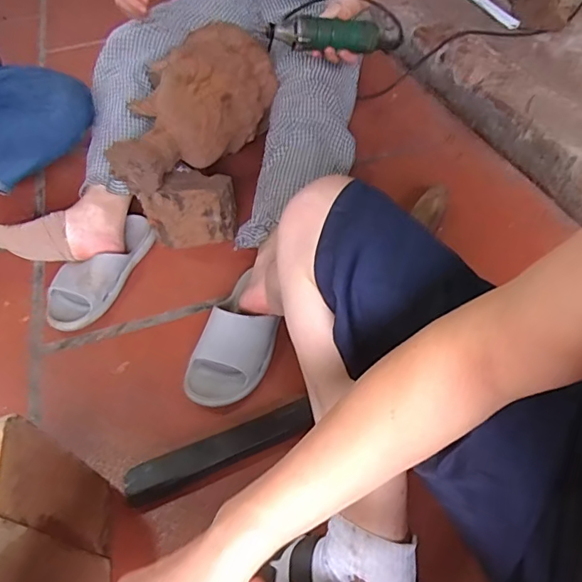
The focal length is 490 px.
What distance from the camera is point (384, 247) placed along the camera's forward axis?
1.373 ft

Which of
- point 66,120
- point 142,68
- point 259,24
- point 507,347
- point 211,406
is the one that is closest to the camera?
point 507,347

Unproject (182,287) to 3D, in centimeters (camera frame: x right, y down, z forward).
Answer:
(-18.9, -0.6, 85.8)

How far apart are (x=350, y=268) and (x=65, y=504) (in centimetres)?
38.8

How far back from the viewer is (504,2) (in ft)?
4.24

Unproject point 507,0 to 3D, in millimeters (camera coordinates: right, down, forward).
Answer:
(572, -767, 1298)

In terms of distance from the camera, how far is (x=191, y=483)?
617 mm

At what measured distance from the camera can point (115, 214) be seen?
83.7 cm

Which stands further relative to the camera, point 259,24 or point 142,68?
point 259,24

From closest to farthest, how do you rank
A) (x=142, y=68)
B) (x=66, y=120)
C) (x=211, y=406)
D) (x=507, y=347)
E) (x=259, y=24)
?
(x=507, y=347)
(x=211, y=406)
(x=66, y=120)
(x=142, y=68)
(x=259, y=24)

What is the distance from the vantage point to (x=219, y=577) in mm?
287

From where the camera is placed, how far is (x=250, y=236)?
2.656 feet

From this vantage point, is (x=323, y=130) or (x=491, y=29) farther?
(x=491, y=29)

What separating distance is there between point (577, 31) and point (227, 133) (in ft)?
3.05

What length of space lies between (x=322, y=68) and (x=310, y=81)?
3.8 centimetres

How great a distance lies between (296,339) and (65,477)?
0.961 ft

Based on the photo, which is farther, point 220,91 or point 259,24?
point 259,24

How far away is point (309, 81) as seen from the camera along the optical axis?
0.90 meters

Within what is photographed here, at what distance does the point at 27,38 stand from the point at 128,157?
150.4cm

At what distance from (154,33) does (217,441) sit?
763 millimetres

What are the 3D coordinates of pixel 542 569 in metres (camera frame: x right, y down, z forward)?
(0.183, 0.202, 0.356)

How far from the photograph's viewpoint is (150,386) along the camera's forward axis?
28.06 inches

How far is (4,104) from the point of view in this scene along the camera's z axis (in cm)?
77.0
